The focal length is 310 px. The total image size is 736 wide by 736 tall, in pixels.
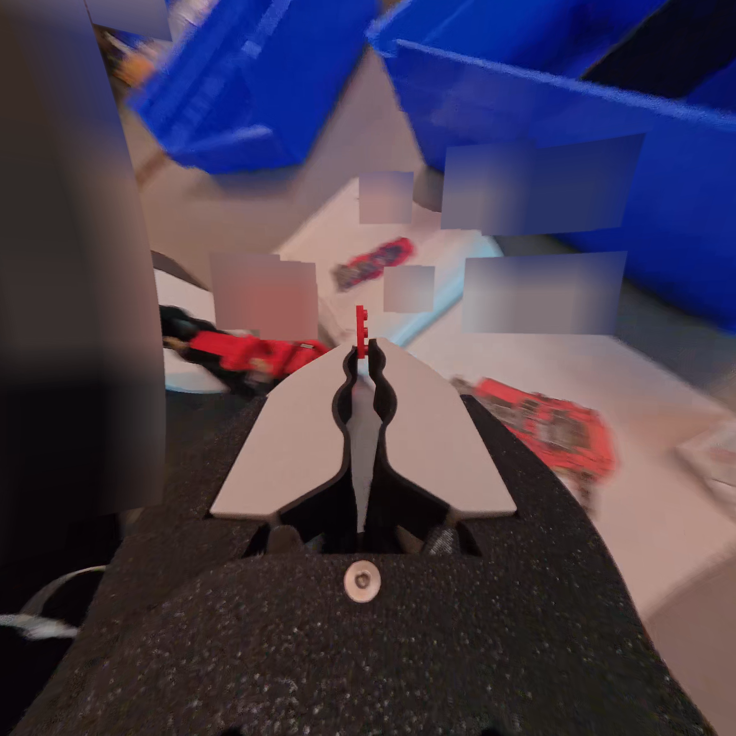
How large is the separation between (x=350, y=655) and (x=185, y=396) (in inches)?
12.13

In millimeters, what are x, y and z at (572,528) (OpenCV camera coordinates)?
(40, 32, 61)

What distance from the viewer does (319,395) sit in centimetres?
9.5

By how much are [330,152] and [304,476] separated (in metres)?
0.398

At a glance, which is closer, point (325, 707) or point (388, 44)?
point (325, 707)

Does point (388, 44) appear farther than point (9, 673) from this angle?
Yes

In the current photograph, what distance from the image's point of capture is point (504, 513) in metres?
0.064

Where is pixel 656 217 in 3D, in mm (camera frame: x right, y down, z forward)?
(131, -68, 140)

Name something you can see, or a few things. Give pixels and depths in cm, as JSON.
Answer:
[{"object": "small red plate", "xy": [361, 330], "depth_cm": 13.7}]

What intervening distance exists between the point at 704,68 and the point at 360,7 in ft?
1.234

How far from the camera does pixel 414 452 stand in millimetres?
76

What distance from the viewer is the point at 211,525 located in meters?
0.061

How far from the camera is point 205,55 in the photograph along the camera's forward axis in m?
0.415

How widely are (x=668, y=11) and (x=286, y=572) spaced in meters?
0.290

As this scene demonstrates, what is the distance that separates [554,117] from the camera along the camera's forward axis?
0.469ft

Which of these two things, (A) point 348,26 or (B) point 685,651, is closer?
(B) point 685,651

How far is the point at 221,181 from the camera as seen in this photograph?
1.412ft

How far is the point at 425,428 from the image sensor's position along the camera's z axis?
83 millimetres
